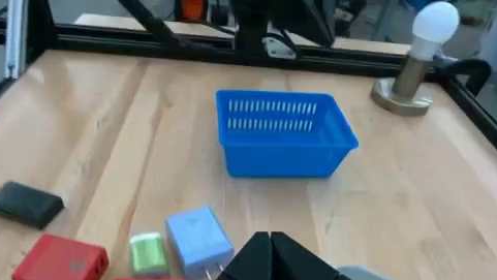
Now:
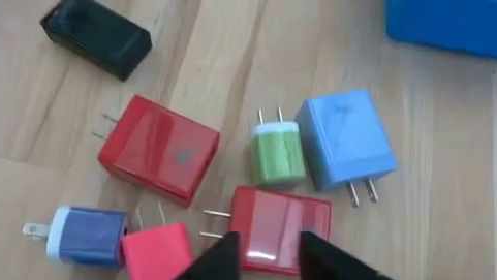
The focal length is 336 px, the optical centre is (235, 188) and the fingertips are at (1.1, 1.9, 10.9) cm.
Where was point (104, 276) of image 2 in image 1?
out of view
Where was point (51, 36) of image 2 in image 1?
out of view
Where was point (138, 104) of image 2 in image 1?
[45, 239]
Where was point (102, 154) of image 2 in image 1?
[14, 274]
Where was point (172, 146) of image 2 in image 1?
[67, 260]
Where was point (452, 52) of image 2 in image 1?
[277, 178]
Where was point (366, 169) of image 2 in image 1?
[209, 253]
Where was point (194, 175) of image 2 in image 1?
[84, 277]
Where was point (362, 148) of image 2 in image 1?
[204, 239]
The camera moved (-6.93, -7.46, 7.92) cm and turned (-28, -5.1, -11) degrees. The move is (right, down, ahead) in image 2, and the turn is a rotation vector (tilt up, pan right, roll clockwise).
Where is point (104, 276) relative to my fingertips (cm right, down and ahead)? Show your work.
In image 1: out of view, so can't triangulate
Estimated depth ≈ 18.9 cm
Right of the camera = (x − centre x) × depth / focal length = (104 − 235) × 18.9 / 336 = -7.4 cm
Down from the camera = (y − centre y) × depth / focal length = (276 − 188) × 18.9 / 336 = 4.9 cm
From the fingertips = (right, down, depth) − fingertips = (-7.4, 4.9, 18.9) − (1.1, 1.9, 10.9) = (-8.5, 3.0, 8.0) cm
Between the fingers? no
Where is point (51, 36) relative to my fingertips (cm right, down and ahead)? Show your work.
In image 1: out of view, so can't triangulate
Estimated depth ≈ 21.7 cm
Right of the camera ≈ -12.1 cm
Down from the camera ≈ -9.9 cm
From the fingertips = (right, down, depth) − fingertips = (-12.1, -9.9, 21.7) − (1.1, 1.9, 10.9) = (-13.2, -11.8, 10.8) cm
Between the fingers? no
